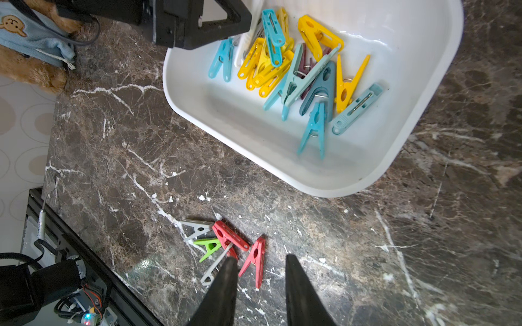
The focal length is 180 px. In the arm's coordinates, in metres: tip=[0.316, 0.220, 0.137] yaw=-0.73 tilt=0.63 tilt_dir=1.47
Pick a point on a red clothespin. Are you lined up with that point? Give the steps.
Red clothespin: at (256, 256)
Where the gripper would land if lowered vertically: (304, 213)
Error right in the picture ~ -0.057 m
Error up in the picture ~ -0.052 m
Picture right, in the arm's axes = (cos(yaw), sin(yaw)) = (cos(-0.73), sin(-0.73)) = (0.745, -0.667)
Picture up, in the arm's axes = (-sin(yaw), cos(yaw)) = (0.667, 0.745)
Move = error right * picture right + error up * picture up = -0.057 * (0.745, -0.667) + (-0.052) * (0.667, 0.745) = (-0.077, -0.001) m
New position = tip + move = (0.316, 0.220) + (-0.077, -0.001) = (0.239, 0.219) m
Length of the move = sqrt((-0.077)**2 + (-0.001)**2) = 0.077 m
Lined up (within 0.02 m)? 0.077 >= 0.02, so no
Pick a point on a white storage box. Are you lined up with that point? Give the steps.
White storage box: at (408, 33)
Where the gripper would land if lowered vertically: (304, 213)
Error right in the picture ~ 0.090 m
Error up in the picture ~ 0.153 m
Picture right, in the arm's axes = (cos(yaw), sin(yaw)) = (cos(-0.73), sin(-0.73)) = (0.745, -0.667)
Picture up, in the arm's axes = (-sin(yaw), cos(yaw)) = (0.667, 0.745)
Move = error right * picture right + error up * picture up = 0.090 * (0.745, -0.667) + 0.153 * (0.667, 0.745) = (0.169, 0.054) m
New position = tip + move = (0.316, 0.220) + (0.169, 0.054) = (0.485, 0.274) m
Length of the move = sqrt(0.169**2 + 0.054**2) = 0.177 m
Lined up (within 0.02 m)? 0.177 >= 0.02, so no
